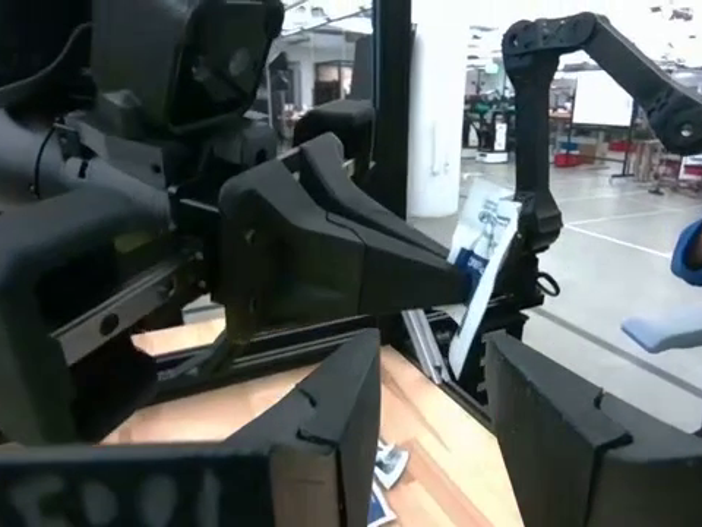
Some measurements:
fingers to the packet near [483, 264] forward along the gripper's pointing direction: 4.4 centimeters.
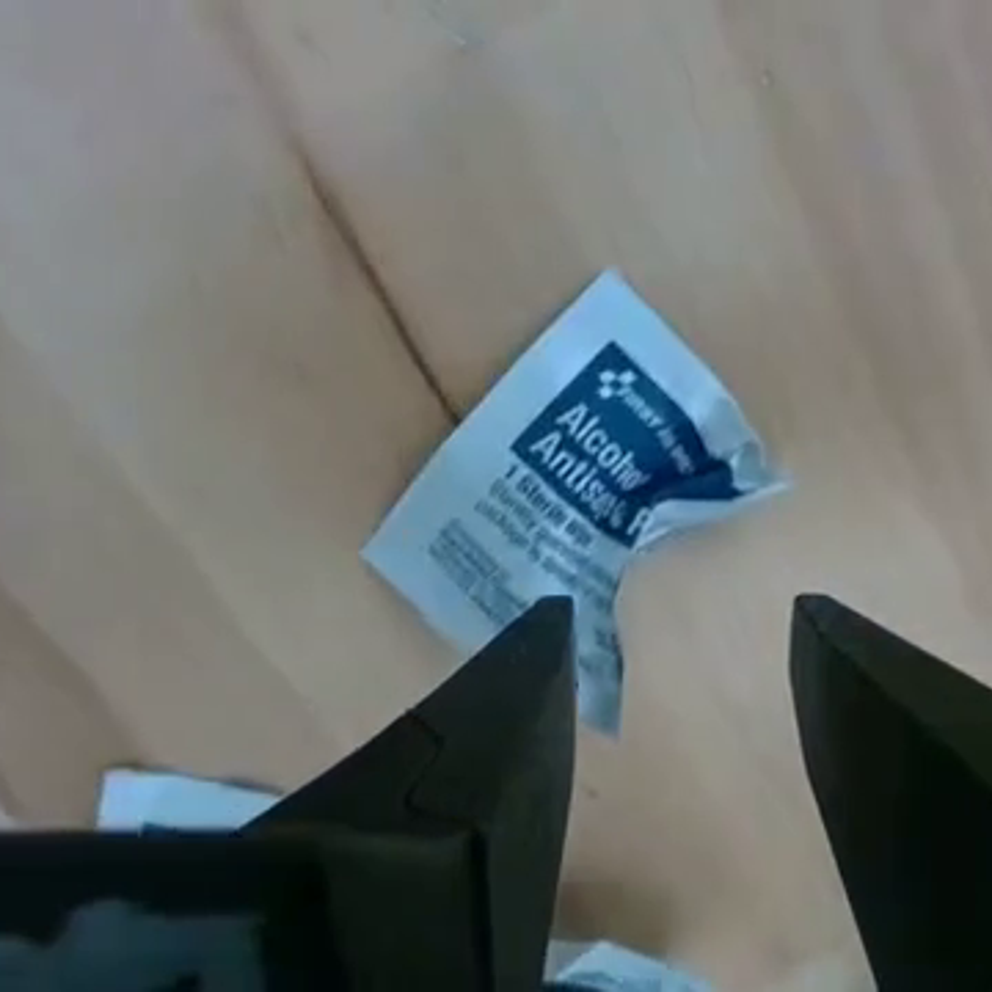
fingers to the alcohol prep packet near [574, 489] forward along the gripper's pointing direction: 1.3 centimeters.
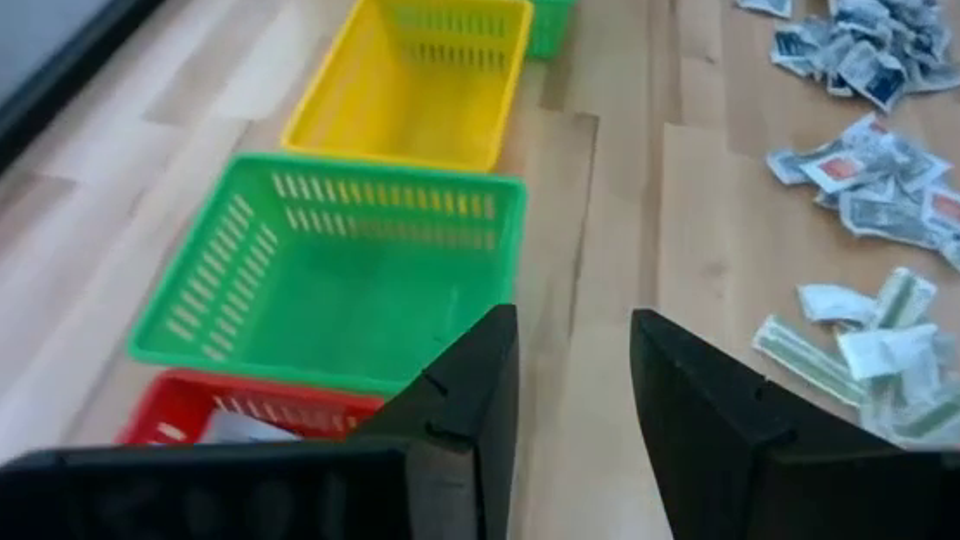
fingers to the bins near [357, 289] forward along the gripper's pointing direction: 17.7 centimeters.
